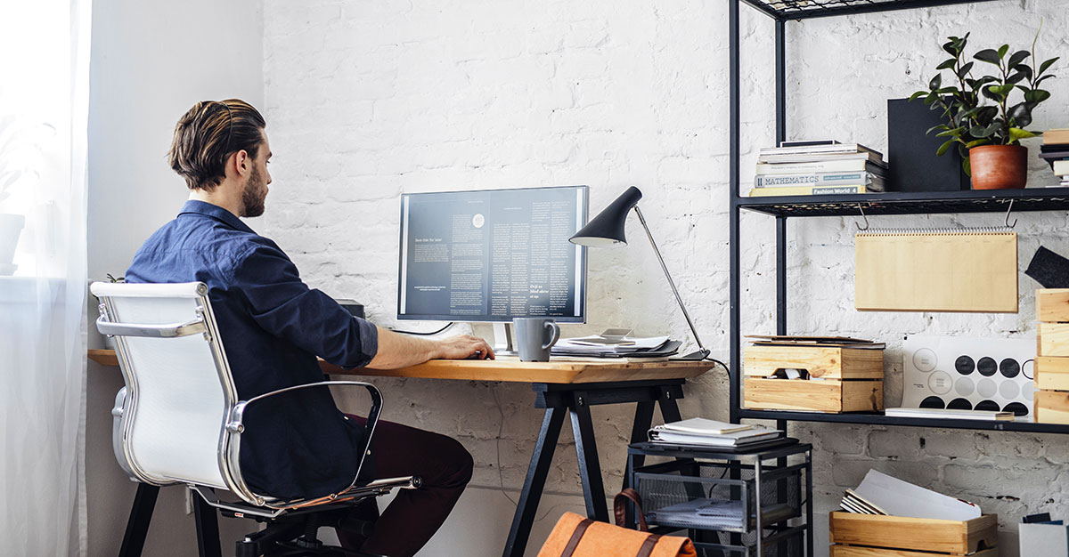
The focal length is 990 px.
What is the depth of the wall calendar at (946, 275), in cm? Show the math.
Endpoints: (854, 268), (1019, 268)
True span ≈ 36.6 cm
Span in the image = 1019 − 854 = 165 px
Depth = focal length × true span / span in the image = 990 × 36.6 / 165 = 219.6 cm
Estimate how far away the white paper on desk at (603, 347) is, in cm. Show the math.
Endpoints: (555, 345), (663, 344)
True span ≈ 25.9 cm
Span in the image = √((663 − 555)² + (345 − 344)²) = 108 px
Depth = focal length × true span / span in the image = 990 × 25.9 / 108 = 237.4 cm
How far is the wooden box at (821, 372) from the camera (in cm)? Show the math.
Endpoints: (741, 376), (884, 376)
True span ≈ 31.9 cm
Span in the image = 884 − 741 = 143 px
Depth = focal length × true span / span in the image = 990 × 31.9 / 143 = 220.8 cm
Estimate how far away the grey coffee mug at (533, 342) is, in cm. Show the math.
Endpoints: (514, 334), (560, 334)
True span ≈ 10.3 cm
Span in the image = 560 − 514 = 46 px
Depth = focal length × true span / span in the image = 990 × 10.3 / 46 = 221.7 cm
